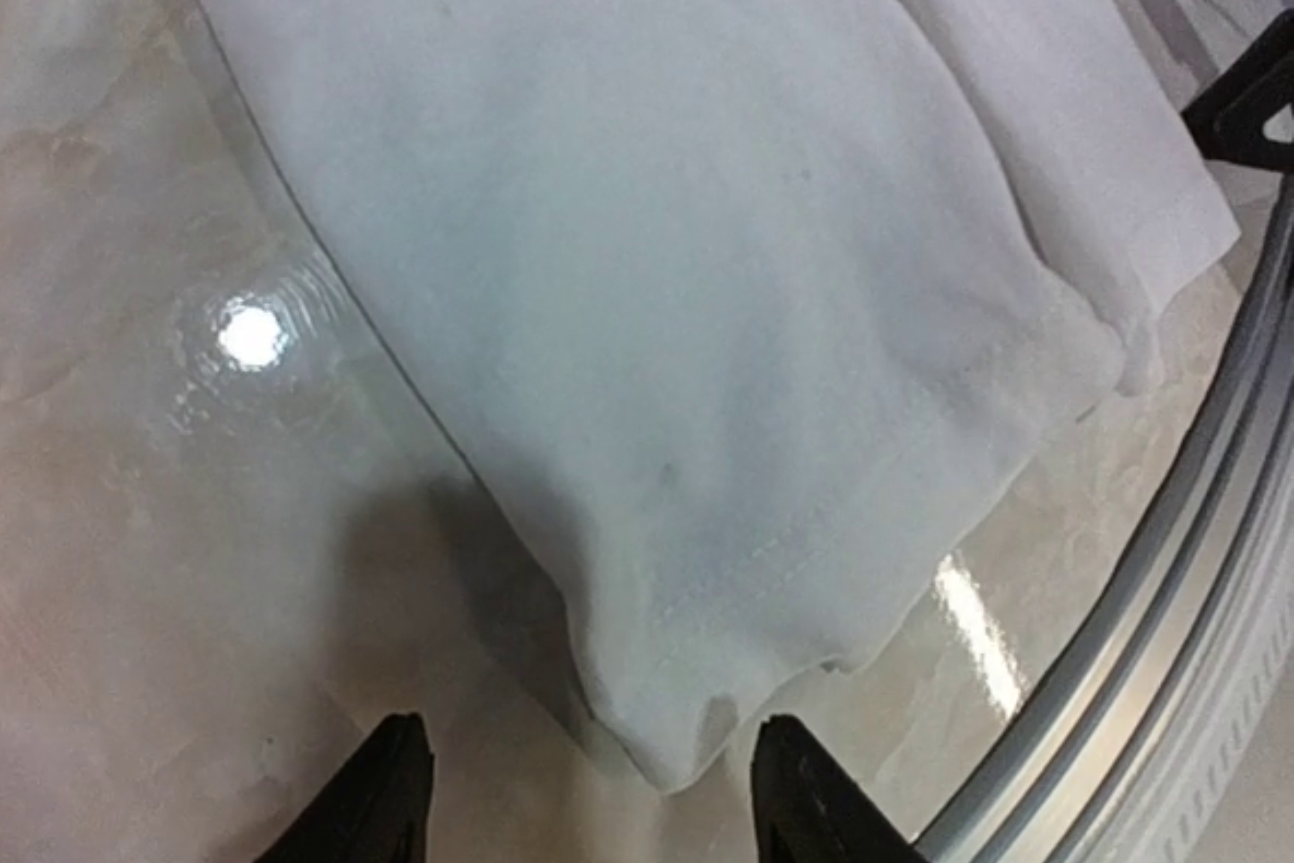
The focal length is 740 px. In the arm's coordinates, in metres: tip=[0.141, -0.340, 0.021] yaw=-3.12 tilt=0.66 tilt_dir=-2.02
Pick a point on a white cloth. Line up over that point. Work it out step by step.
White cloth: pixel (661, 197)
Where the gripper would land: (552, 715)
Error right in the picture ≈ 0.017 m
Error up in the picture ≈ 0.085 m
Picture right, in the arm's axes = (cos(yaw), sin(yaw)) = (cos(-3.12), sin(-3.12)) = (-1.000, -0.022)
Picture up, in the arm's axes = (-sin(yaw), cos(yaw)) = (0.022, -1.000)
Move = error right × picture right + error up × picture up = 0.017 × (-1.000, -0.022) + 0.085 × (0.022, -1.000) = (-0.015, -0.085) m
Target = tip + move = (0.141, -0.340) + (-0.015, -0.085) = (0.126, -0.425) m
Distance to move = √((-0.015)² + (-0.085)²) = 0.086 m
Lined up to begin with (within 0.02 m)? 0.086 ≥ 0.02, so no
